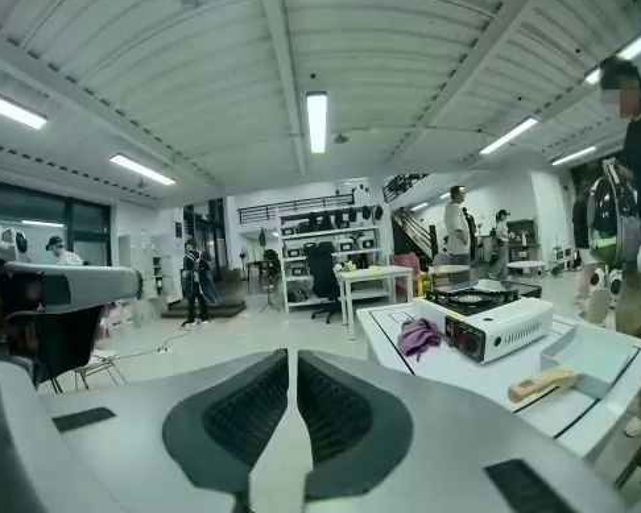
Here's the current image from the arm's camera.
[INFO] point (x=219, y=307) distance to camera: 3.7 m
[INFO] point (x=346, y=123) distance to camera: 2.7 m
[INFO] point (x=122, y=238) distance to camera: 2.9 m
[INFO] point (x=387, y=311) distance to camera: 0.8 m
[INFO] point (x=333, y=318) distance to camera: 3.1 m
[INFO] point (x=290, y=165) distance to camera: 3.9 m
